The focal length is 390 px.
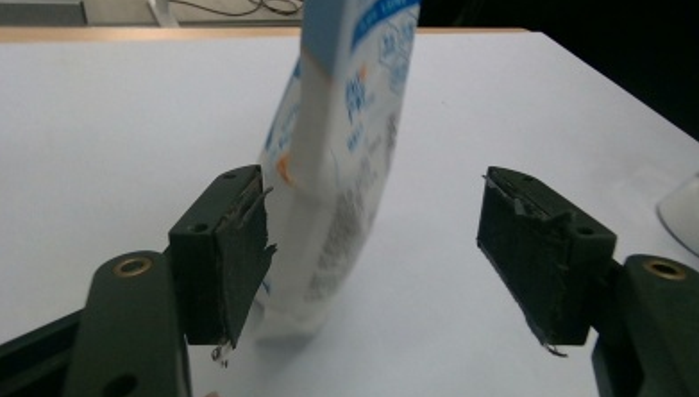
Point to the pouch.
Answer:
[345, 124]

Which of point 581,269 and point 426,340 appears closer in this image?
point 581,269

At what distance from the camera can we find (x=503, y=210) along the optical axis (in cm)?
9.9

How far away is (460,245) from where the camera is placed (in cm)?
26.4

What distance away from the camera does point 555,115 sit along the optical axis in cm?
44.5

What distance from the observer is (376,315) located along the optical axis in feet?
0.68

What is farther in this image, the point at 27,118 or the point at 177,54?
the point at 177,54

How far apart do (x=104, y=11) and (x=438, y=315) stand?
5.831 feet

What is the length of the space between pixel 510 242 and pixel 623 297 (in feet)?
0.10

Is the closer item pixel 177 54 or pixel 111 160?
pixel 111 160

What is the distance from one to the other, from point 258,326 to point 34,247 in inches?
4.41

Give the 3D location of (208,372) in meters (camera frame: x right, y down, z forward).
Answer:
(-0.061, 0.075, 0.164)

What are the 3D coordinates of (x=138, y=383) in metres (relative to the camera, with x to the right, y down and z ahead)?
(-0.027, 0.024, 0.049)

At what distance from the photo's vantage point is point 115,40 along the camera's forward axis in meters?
0.33

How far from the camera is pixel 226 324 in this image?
0.08 metres

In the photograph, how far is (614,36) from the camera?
1.19m

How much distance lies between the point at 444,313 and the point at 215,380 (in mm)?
127

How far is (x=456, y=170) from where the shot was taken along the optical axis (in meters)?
0.32
